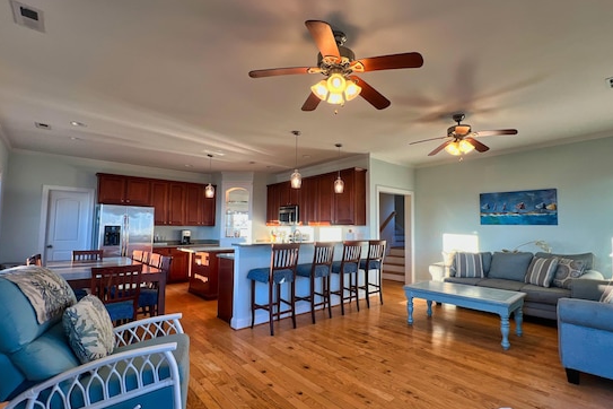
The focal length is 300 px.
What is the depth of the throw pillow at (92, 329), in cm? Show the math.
Opposite edges: (79, 299), (101, 358)
True size ≈ 35.3 cm
Apparent size = √((101 - 79)² + (358 - 299)²) = 63 px
Depth = focal length × true size / apparent size = 300 × 35.3 / 63 = 168.1 cm
